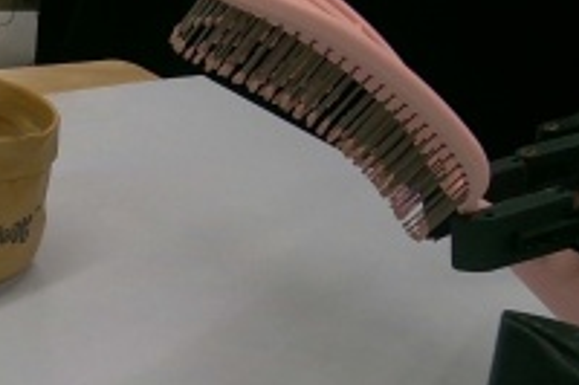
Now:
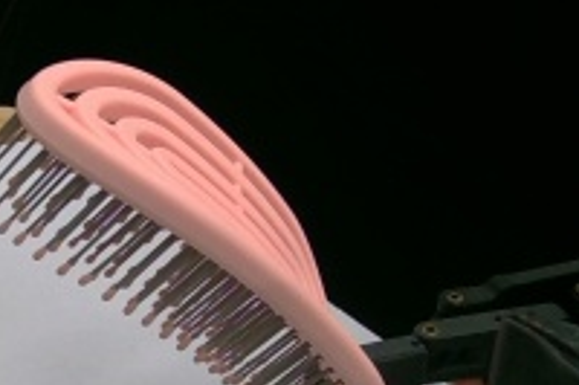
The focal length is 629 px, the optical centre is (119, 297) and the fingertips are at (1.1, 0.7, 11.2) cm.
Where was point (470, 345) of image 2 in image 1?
[565, 160]
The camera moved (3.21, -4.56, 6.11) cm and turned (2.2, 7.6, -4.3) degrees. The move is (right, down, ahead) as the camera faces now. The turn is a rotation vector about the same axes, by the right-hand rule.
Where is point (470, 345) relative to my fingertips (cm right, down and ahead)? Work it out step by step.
Same point in image 1: (565, 160)
Lens distortion: small
Corrected for the turn = (565, 160) rotated by (-2.2, -7.6, 4.3) degrees = (455, 223)
Disparity in y = 223 - 345 = -122 px
Pixels from centre = 223 - 297 = -74 px
Depth = (focal length * move down - pixels from centre * move ahead) / disparity = (629 * (-4.56) - (-74) * 6.11) / (-122) = (-2868.24 - (-452.14)) / (-122) = -2416.1 / (-122) = 19.8 cm
Right of the camera: about 11.2 cm
Down from the camera: about 1.6 cm
Offset = (right, down, depth) - fingertips = (11.2, 1.6, 19.8) - (1.1, 0.7, 11.2) = (10.1, 0.9, 8.6) cm
Between the fingers? no
